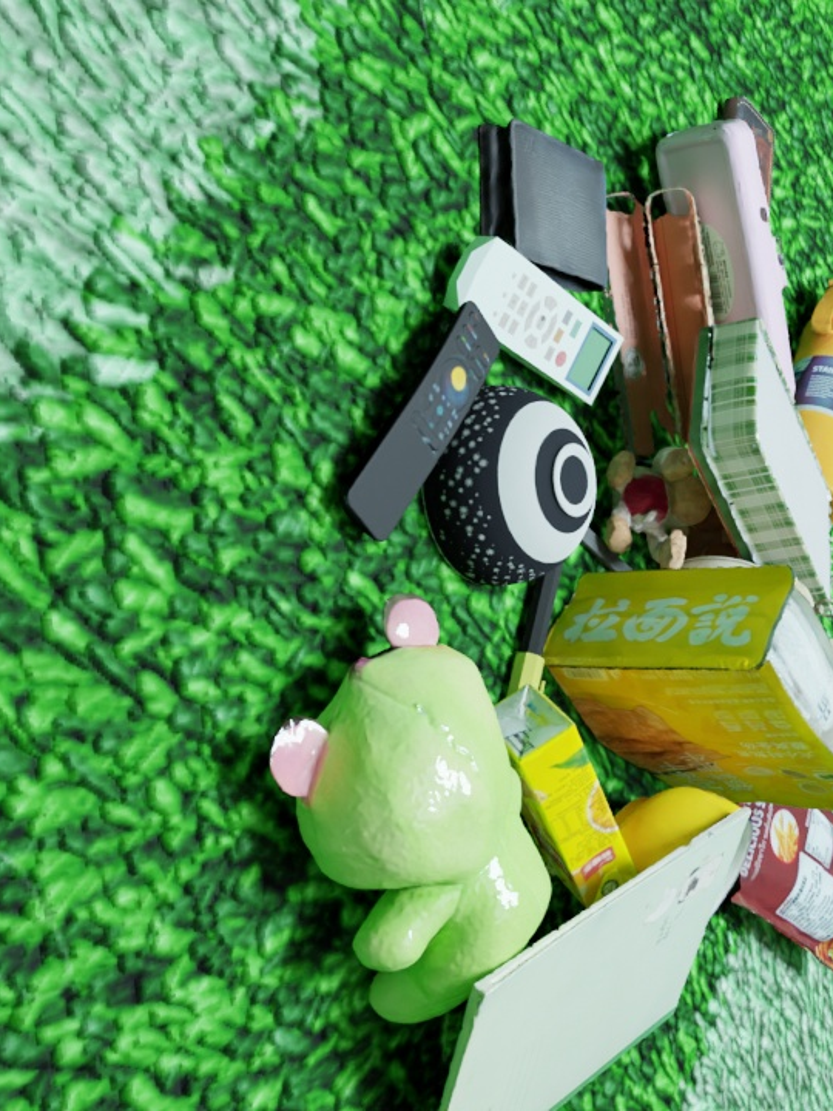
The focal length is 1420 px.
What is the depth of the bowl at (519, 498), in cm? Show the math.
Endpoints: (505, 386), (505, 585)
Actual size: about 11.8 cm
Size in the image = 585 - 386 = 199 px
Depth = focal length * actual size / size in the image = 1420 * 11.8 / 199 = 84.2 cm
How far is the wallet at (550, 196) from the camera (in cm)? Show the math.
Endpoints: (482, 125), (604, 289)
Actual size: about 13.0 cm
Size in the image = sqrt((604 - 482)^2 + (289 - 125)^2) = 204 px
Depth = focal length * actual size / size in the image = 1420 * 13.0 / 204 = 90.5 cm
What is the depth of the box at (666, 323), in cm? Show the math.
Endpoints: (650, 196), (681, 438)
Actual size: about 16.8 cm
Size in the image = sqrt((681 - 650)^2 + (438 - 196)^2) = 244 px
Depth = focal length * actual size / size in the image = 1420 * 16.8 / 244 = 97.8 cm
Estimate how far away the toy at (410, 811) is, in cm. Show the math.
Endpoints: (388, 602), (531, 938)
Actual size: about 19.0 cm
Size in the image = sqrt((531 - 388)^2 + (938 - 602)^2) = 365 px
Depth = focal length * actual size / size in the image = 1420 * 19.0 / 365 = 73.9 cm
